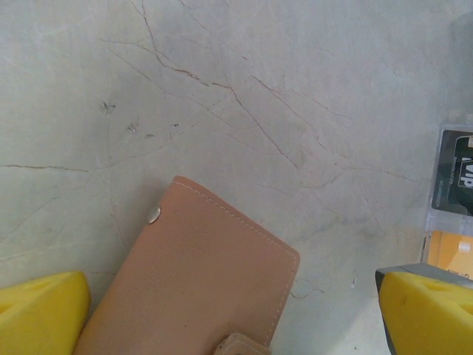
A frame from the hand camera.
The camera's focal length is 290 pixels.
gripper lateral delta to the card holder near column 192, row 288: 1.4 cm left.
